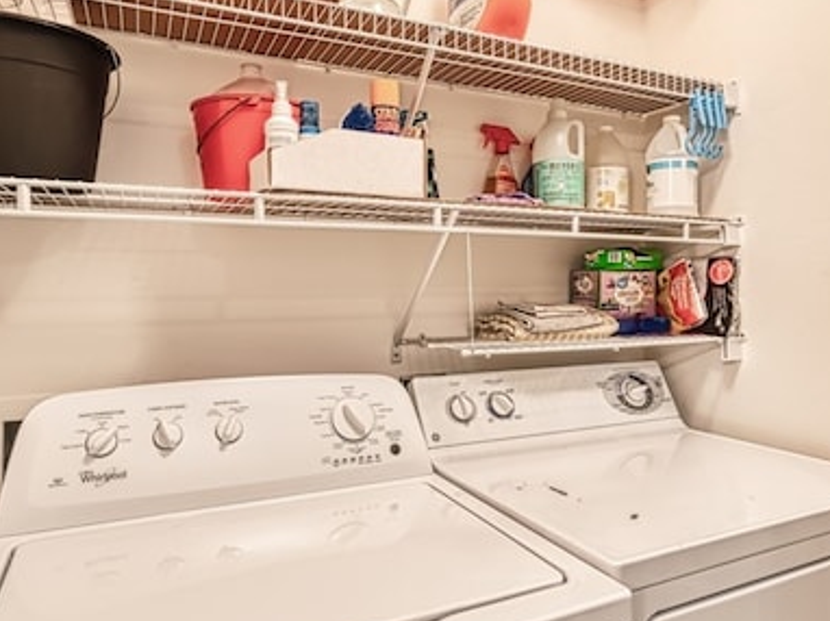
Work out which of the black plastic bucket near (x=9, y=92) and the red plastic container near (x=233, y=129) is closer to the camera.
the black plastic bucket
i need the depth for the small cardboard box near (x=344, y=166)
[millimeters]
around 1148 millimeters
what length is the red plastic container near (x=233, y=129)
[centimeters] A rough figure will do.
around 22 centimeters
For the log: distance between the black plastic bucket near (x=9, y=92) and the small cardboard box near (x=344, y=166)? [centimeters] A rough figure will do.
around 45 centimeters
